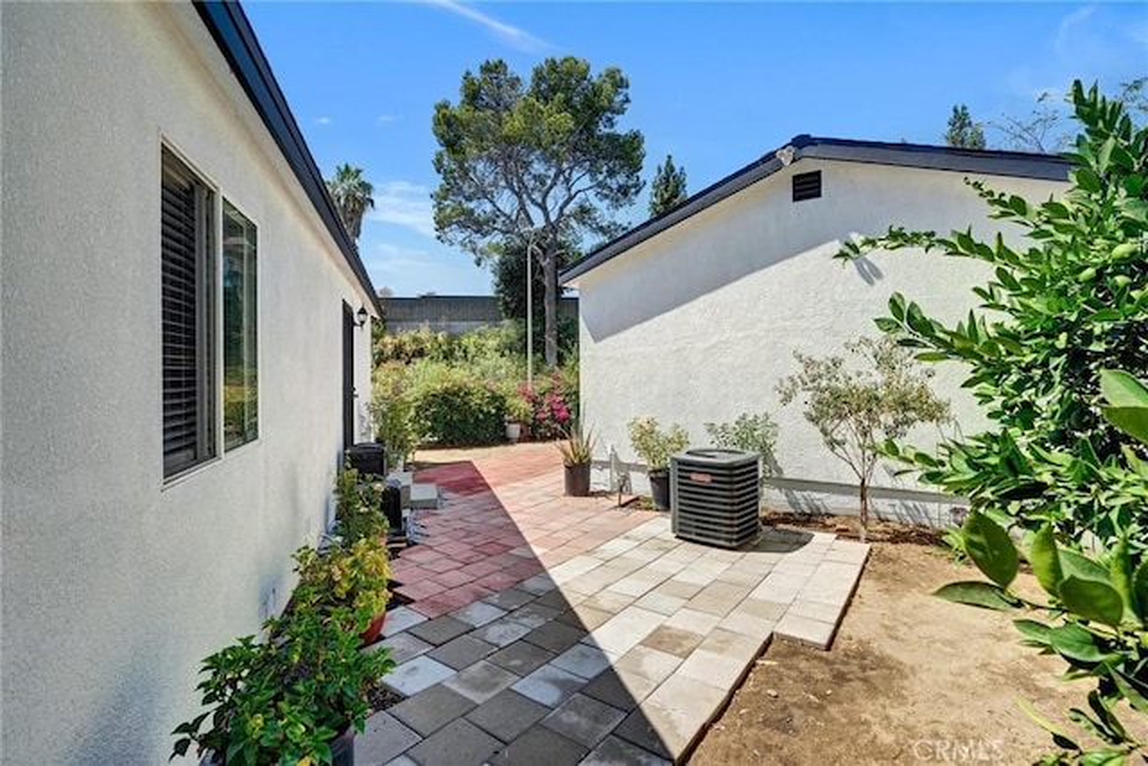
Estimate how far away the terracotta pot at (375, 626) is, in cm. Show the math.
Edges: (386, 613), (363, 644)
Physical span ≈ 30.2 cm
Span in the image = √((386 - 363)² + (644 - 613)²) = 39 px
Focal length ≈ 550 px
Distance from the camera = focal length · physical span / span in the image = 550 · 30.2 / 39 = 425.9 cm
